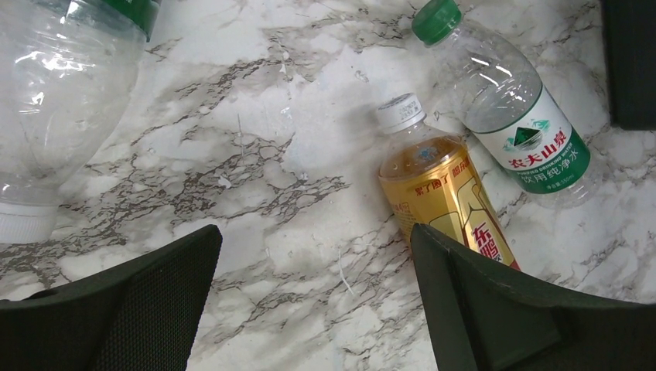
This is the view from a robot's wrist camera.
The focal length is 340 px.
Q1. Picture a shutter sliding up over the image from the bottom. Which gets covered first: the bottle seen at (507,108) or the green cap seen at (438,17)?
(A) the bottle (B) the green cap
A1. (A) the bottle

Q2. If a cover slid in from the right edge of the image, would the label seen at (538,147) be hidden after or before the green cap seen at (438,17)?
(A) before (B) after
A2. (A) before

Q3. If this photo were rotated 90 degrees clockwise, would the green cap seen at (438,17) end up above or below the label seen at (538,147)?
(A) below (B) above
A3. (B) above

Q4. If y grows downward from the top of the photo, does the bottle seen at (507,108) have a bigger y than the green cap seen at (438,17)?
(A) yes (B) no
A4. (A) yes

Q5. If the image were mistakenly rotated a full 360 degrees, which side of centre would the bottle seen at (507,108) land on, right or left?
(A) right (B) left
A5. (A) right

